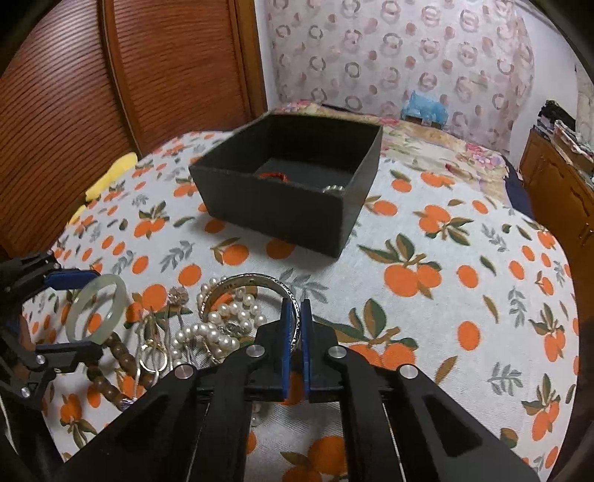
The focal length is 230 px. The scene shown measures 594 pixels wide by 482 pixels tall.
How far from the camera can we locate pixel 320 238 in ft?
0.50

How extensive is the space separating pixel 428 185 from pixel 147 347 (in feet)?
0.97

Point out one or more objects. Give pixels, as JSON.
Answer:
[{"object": "pearl strand", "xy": [222, 326]}, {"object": "silver engraved bangle", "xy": [244, 281]}]

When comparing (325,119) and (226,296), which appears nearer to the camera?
(226,296)

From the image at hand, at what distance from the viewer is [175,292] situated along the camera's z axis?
6.10 inches

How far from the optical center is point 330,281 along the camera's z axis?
0.15m

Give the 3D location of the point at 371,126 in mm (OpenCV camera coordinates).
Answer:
(72, -118, 187)

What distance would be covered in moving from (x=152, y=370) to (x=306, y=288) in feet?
0.40

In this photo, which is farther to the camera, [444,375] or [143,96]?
[143,96]

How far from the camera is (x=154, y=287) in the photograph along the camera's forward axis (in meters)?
0.16

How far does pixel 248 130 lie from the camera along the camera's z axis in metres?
0.21

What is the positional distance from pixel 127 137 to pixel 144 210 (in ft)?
2.49

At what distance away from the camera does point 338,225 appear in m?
0.14

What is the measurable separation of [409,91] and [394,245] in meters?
1.96

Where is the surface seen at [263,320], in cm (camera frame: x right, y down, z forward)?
(-1.9, 4.2, 13.1)

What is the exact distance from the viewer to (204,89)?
0.84 metres

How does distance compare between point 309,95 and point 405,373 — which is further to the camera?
point 309,95

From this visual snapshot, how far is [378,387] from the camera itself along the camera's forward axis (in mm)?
65
